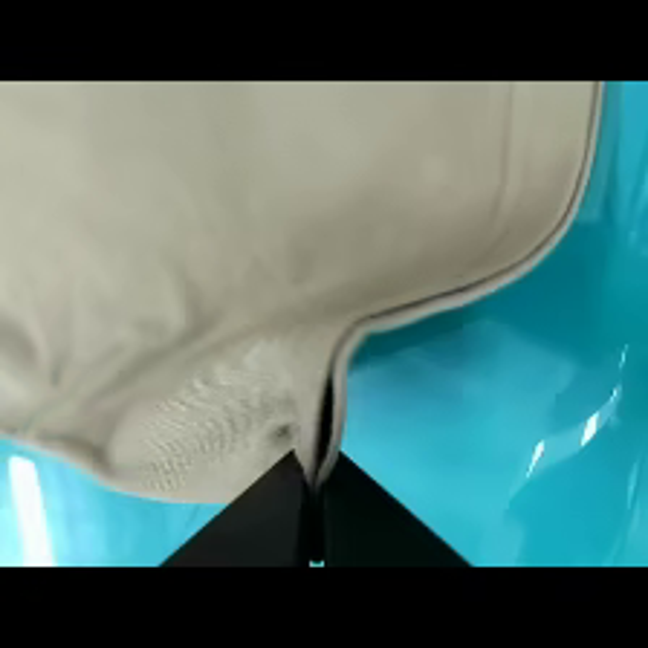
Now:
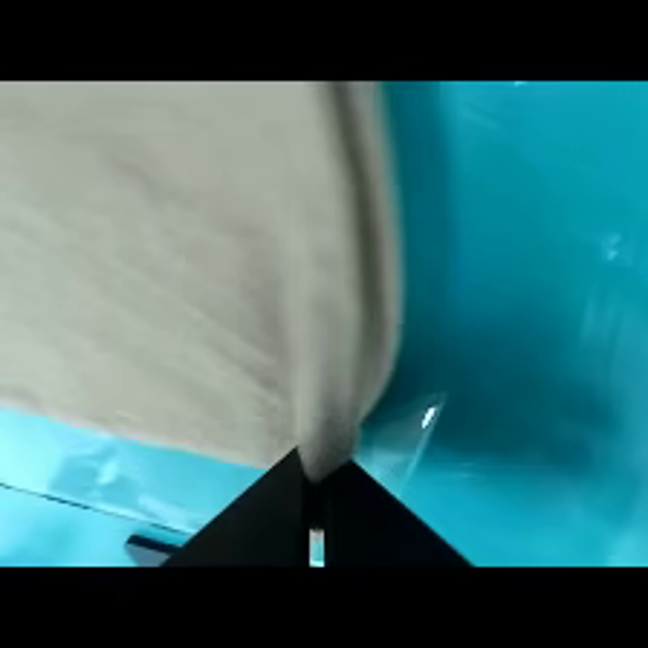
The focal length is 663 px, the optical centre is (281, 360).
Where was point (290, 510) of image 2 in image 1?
on the gripper
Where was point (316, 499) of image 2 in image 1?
on the gripper
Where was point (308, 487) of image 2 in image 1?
on the gripper
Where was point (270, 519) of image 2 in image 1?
on the gripper
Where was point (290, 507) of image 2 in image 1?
on the gripper
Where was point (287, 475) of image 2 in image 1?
on the gripper
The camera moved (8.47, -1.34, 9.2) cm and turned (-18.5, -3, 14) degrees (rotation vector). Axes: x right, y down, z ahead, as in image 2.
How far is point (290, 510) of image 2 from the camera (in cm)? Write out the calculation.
Same point in image 1: it moves with the camera, so can't triangulate
Depth ≈ 12.6 cm
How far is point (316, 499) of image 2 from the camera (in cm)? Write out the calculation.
Same point in image 1: it moves with the camera, so can't triangulate
Depth ≈ 15.4 cm
